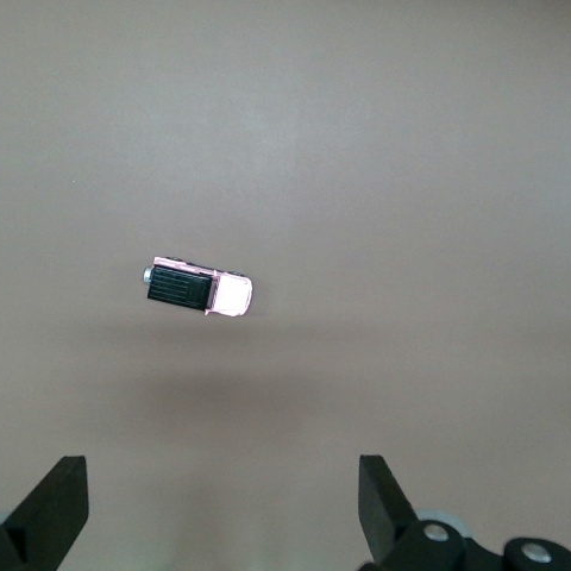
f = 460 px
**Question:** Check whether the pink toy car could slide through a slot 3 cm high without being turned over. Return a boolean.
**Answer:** False

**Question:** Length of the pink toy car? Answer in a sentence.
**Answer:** At full length, the pink toy car measures close to 13.0 cm.

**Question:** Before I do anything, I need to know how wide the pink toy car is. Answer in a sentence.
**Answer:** The true width of the pink toy car is 5.0 cm.

